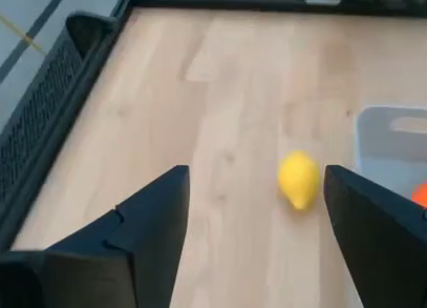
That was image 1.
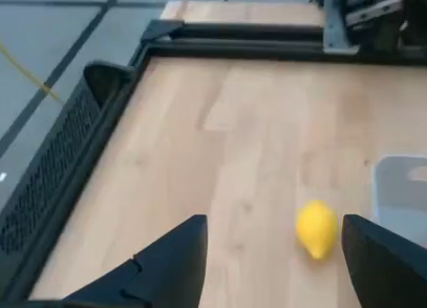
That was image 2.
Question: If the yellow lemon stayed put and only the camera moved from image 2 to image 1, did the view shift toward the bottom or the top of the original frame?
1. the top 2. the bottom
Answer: 2

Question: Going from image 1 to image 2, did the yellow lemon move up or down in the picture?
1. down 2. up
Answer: 1

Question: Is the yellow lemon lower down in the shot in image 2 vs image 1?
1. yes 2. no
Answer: 1

